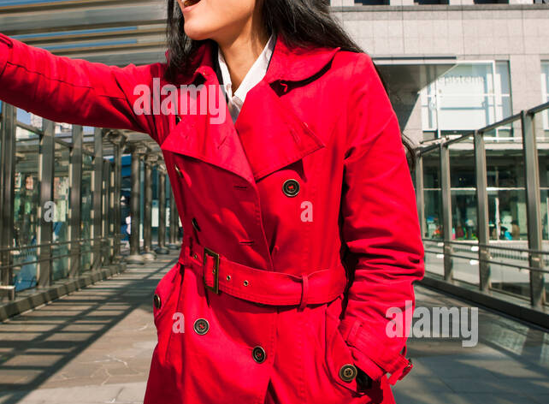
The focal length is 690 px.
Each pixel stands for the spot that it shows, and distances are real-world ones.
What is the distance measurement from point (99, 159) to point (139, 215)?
28.0 ft

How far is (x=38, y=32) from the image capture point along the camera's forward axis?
7.65 m

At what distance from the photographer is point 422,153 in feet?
48.9

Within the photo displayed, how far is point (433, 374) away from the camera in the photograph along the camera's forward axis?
6.52 meters

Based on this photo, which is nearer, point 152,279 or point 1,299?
point 1,299

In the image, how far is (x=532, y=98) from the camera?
24071 millimetres

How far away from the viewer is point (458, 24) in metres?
24.2

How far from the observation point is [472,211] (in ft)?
39.5

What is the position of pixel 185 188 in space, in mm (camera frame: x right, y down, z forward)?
(-176, -27, 1370)

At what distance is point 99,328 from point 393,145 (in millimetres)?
7840

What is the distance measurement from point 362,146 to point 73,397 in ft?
14.9

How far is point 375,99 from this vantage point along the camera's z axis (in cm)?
137

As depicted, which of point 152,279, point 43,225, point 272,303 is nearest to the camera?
point 272,303

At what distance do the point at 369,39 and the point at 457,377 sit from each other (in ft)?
62.9

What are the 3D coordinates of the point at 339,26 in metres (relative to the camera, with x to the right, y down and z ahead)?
(0.14, -0.39, 1.55)

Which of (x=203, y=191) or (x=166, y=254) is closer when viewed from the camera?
(x=203, y=191)

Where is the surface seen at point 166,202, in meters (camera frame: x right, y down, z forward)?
(-4.94, 0.02, 31.37)

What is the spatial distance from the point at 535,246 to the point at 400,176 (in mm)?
8969

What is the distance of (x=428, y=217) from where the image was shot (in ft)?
47.6

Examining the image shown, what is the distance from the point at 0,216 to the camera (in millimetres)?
9234

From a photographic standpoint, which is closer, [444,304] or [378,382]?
[378,382]

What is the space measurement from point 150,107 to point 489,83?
24.4 metres

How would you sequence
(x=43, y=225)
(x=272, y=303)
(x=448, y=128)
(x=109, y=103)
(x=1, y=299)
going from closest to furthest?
1. (x=272, y=303)
2. (x=109, y=103)
3. (x=1, y=299)
4. (x=43, y=225)
5. (x=448, y=128)
